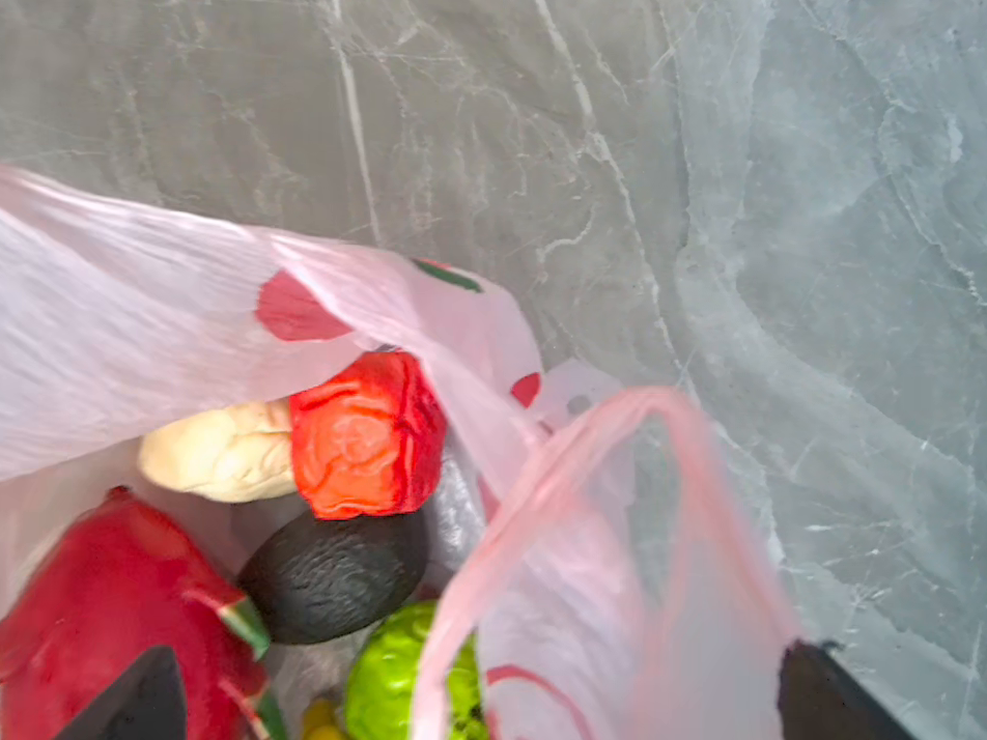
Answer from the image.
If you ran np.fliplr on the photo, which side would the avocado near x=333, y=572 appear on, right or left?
right
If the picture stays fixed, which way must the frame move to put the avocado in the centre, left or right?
left
